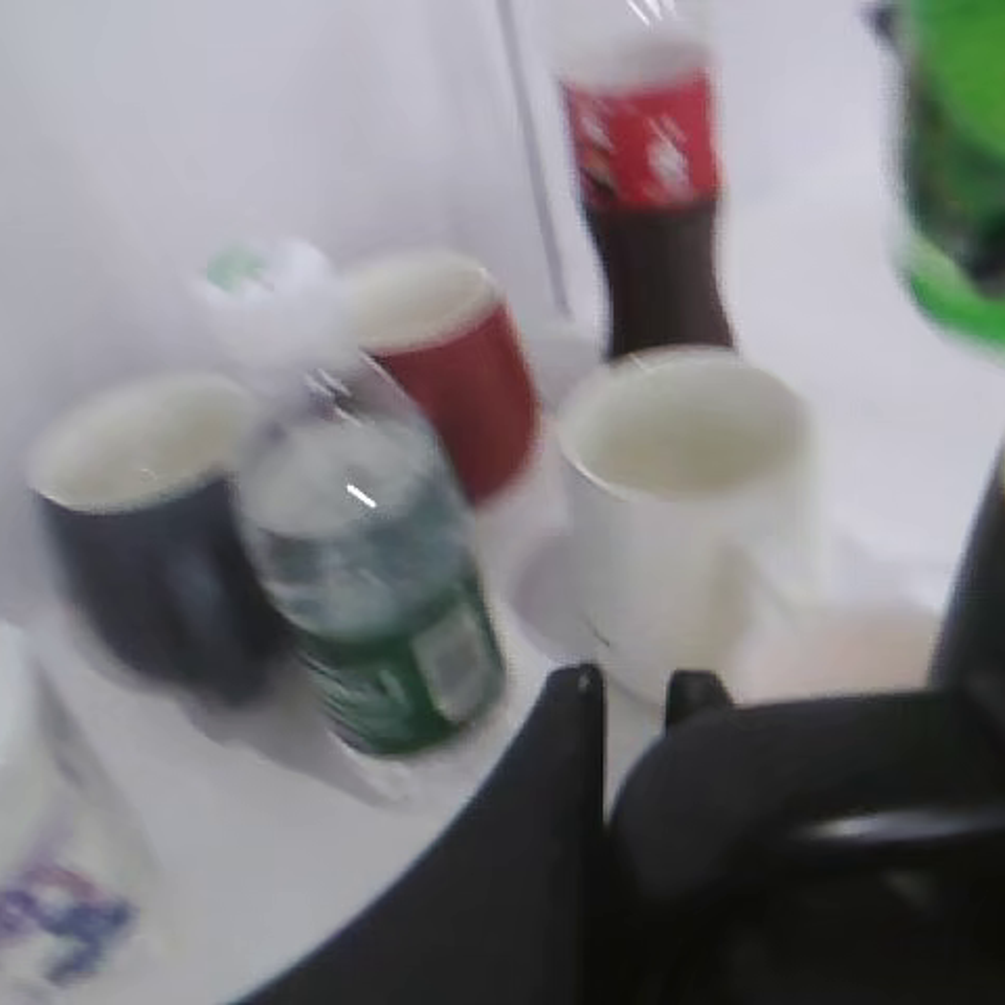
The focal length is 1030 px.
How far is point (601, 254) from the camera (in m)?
0.427
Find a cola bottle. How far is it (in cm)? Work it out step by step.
Position in the image: (635, 61)
Opposite edges: (578, 179), (718, 167)
Apparent span = √((718 − 578)² + (179 − 167)²) = 141 px
Actual span ≈ 5.5 cm
Depth = focal length × actual span ÷ apparent span = 1030 × 5.5 ÷ 141 = 40.2 cm
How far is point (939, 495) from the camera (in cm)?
41.5
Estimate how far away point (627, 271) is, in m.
0.422
